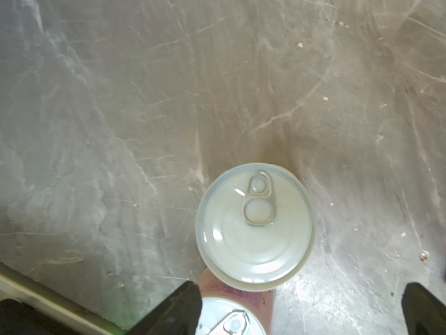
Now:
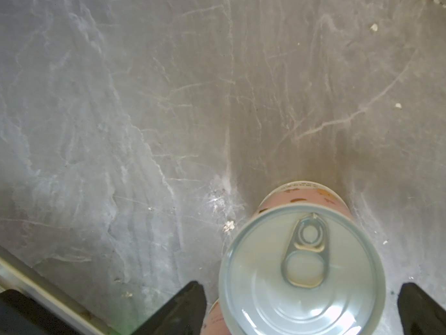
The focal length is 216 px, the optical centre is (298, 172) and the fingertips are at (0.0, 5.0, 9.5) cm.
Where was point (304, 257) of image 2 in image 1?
[257, 203]
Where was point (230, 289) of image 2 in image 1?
[205, 235]
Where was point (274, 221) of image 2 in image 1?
[231, 180]
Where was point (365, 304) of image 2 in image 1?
[305, 230]
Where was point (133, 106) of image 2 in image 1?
[116, 121]
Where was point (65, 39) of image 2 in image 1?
[55, 75]
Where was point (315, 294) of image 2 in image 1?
[268, 229]
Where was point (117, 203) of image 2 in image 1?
[106, 204]
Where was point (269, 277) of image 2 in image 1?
[233, 222]
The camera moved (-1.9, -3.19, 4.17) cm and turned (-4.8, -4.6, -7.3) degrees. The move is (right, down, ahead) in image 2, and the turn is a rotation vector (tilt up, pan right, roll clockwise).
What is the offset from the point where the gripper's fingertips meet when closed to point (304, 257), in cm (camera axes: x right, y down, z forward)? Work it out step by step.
Match in image 1: (257, 203)
Lens distortion: small
With the camera's turn undone = (257, 203) rotated by (4.8, 4.6, 7.3) degrees = (273, 180)
Disparity in y = 180 − 257 = -77 px
Pixels from centre = 180 − 172 = 8 px
Depth = (focal length × move down − pixels from centre × move ahead) ÷ disparity = (216 × (-3.19) − 8 × 4.17) ÷ (-77) = (-689.04 − 33.36) ÷ (-77) = -722.4 ÷ (-77) = 9.4 cm
Right of the camera ≈ 0.3 cm
Down from the camera ≈ 3.5 cm
Offset = (right, down, depth) − fingertips = (0.3, 3.5, 9.4) − (0.0, 5.0, 9.5) = (0.3, -1.5, -0.1) cm
Between the fingers? maybe
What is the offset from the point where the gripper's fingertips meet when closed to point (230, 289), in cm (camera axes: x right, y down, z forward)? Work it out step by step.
Match in image 1: (205, 235)
Lens distortion: small
With the camera's turn undone = (205, 235) rotated by (4.8, 4.6, 7.3) degrees = (221, 204)
Disparity in y = 204 − 289 = -85 px
Pixels from centre = 204 − 172 = 32 px
Depth = (focal length × move down − pixels from centre × move ahead) ÷ disparity = (216 × (-3.19) − 32 × 4.17) ÷ (-85) = (-689.04 − 133.44) ÷ (-85) = -822.48 ÷ (-85) = 9.7 cm
Right of the camera ≈ -3.0 cm
Down from the camera ≈ 4.9 cm
Offset = (right, down, depth) − fingertips = (-3.0, 4.9, 9.7) − (0.0, 5.0, 9.5) = (-3.0, -0.1, 0.2) cm
Between the fingers? maybe
